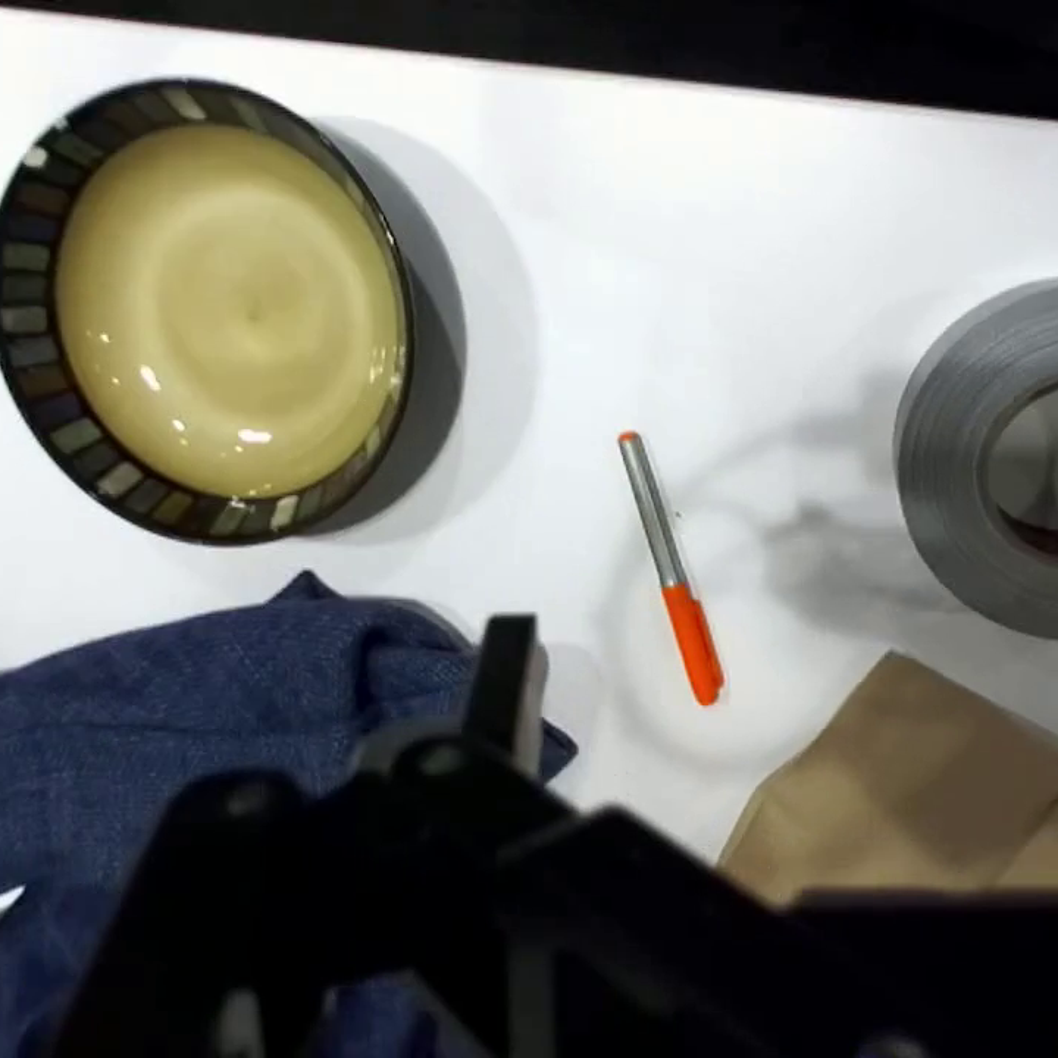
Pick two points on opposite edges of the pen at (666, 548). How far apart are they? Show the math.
True span ≈ 14.1 cm
Endpoints: (631, 432), (713, 704)
Span in the image = sqrt((713 - 631)^2 + (704 - 432)^2) = 284 px
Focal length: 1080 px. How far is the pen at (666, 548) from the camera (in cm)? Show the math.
Distance = focal length * true span / span in the image = 1080 * 14.1 / 284 = 53.6 cm
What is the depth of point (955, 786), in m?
0.53
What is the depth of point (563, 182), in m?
0.48
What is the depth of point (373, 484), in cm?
54.0
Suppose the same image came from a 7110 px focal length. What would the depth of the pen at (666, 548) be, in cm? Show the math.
Distance = focal length * true span / span in the image = 7110 * 14.1 / 284 = 353.0 cm
